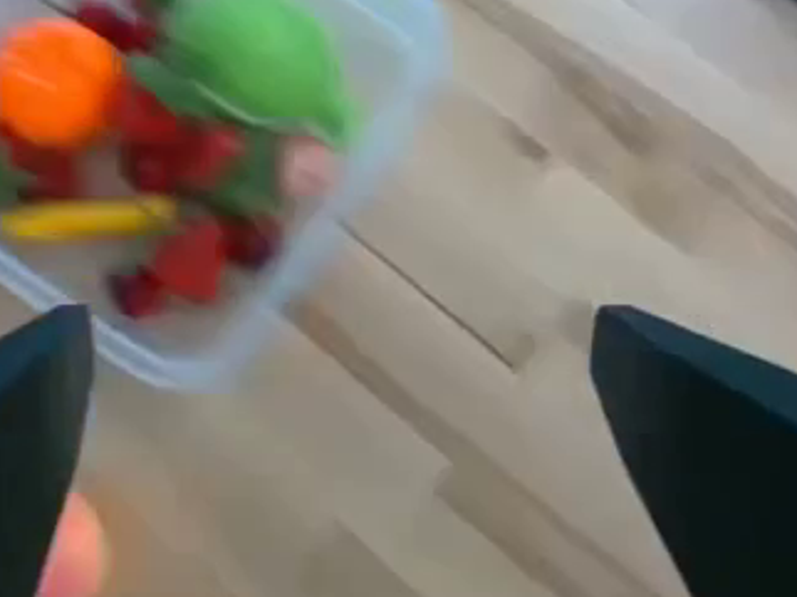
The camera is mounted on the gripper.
[request] how far left-right is the orange ball at (55, 68) relative to the hand
Report lengths in m.
[reply] left 0.101
[request] How far must I translate sideways so my jaws align with the small red strawberry at (137, 293) (m)?
[reply] left 0.068
[request] Distance the end effector must still advance to draw even with the orange ball at (55, 68) (m)? Leave out the unit.
[reply] 0.212
[request] Forward gap along the gripper's axis between gripper tips and the small red strawberry at (137, 293) (m)? Leave out the unit.
[reply] 0.175
